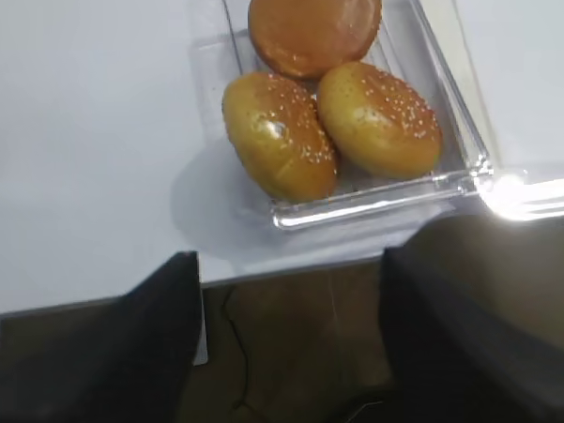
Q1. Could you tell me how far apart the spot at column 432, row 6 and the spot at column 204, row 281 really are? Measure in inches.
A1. about 11.1 in

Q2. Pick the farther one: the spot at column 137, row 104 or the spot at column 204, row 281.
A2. the spot at column 137, row 104

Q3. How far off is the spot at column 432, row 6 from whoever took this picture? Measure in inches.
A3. about 14.5 in

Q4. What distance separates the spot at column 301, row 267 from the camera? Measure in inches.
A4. about 12.1 in

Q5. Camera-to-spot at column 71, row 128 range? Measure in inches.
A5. about 13.6 in

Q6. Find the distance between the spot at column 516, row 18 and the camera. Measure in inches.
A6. about 14.3 in

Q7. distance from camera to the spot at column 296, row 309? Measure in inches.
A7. about 43.0 in

